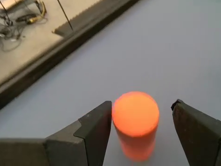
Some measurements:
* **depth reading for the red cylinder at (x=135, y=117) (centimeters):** 10
